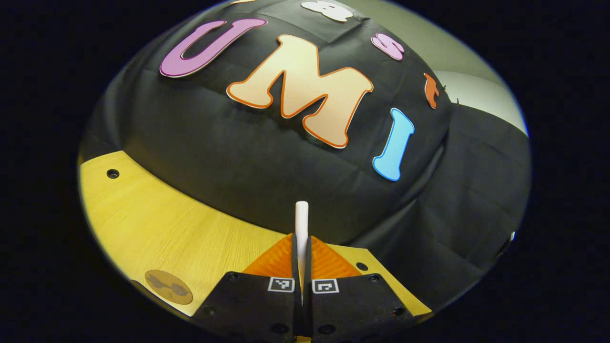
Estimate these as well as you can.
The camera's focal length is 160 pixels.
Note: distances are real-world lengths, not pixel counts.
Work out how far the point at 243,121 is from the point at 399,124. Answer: Approx. 52.8 centimetres
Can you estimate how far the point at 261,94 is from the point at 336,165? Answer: Approx. 30.9 centimetres
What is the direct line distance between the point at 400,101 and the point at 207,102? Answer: Approx. 63.4 centimetres
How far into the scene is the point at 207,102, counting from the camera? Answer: Approx. 28.4 centimetres
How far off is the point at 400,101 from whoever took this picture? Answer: Approx. 43.3 centimetres
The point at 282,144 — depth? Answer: Approx. 38.4 centimetres
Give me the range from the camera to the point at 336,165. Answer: Approx. 44.8 centimetres
